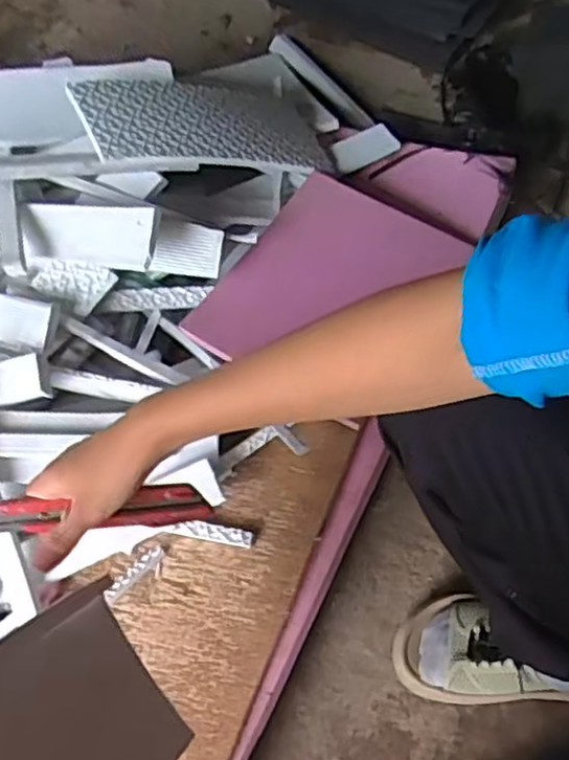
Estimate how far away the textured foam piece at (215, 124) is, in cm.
79.8
